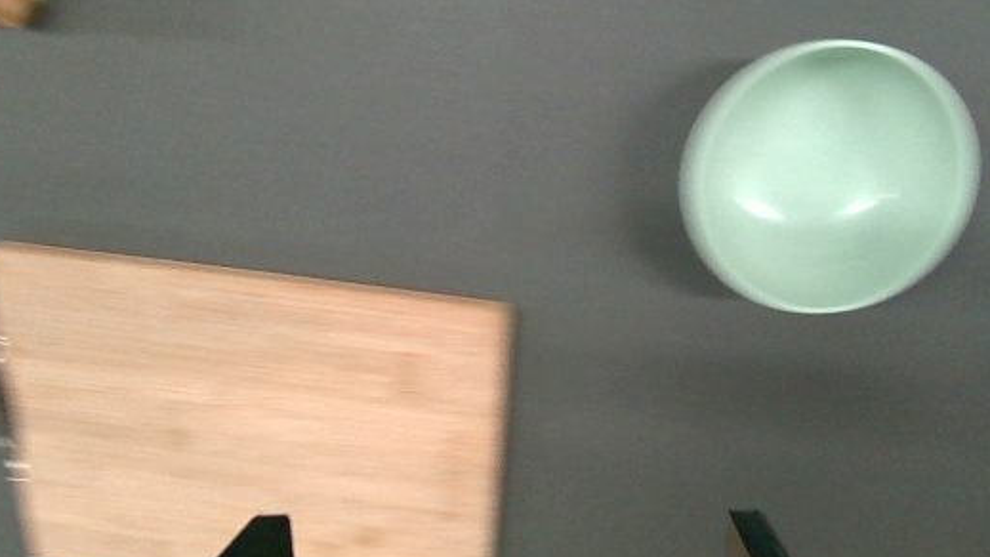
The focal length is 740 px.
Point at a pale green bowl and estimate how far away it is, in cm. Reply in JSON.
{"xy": [830, 166], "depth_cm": 40.1}
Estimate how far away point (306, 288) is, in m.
0.446
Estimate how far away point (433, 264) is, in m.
0.448
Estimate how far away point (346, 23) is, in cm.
40.9
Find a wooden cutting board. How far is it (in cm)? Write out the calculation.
Location: (191, 397)
Opposite edges: (7, 403), (499, 464)
Size in pixels = √((499 - 7)² + (464 - 403)²) = 496 px
Actual size ≈ 33.7 cm
Distance = focal length × actual size / size in pixels = 740 × 33.7 / 496 = 50.3 cm
